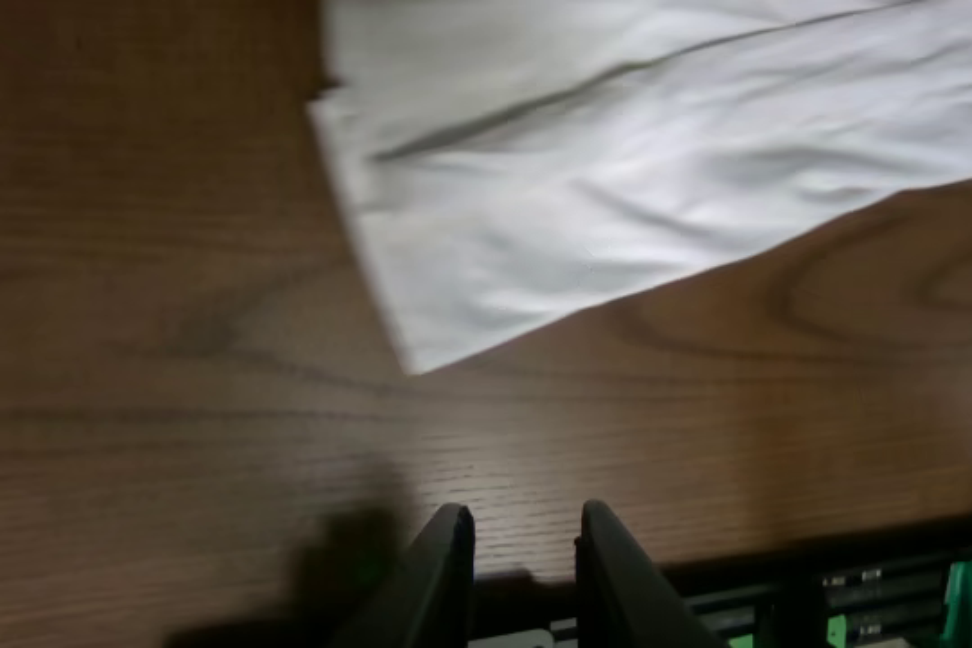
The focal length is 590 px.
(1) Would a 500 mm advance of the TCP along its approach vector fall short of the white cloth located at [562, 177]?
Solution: Nope
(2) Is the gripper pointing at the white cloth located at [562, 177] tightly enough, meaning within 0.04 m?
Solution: Yep
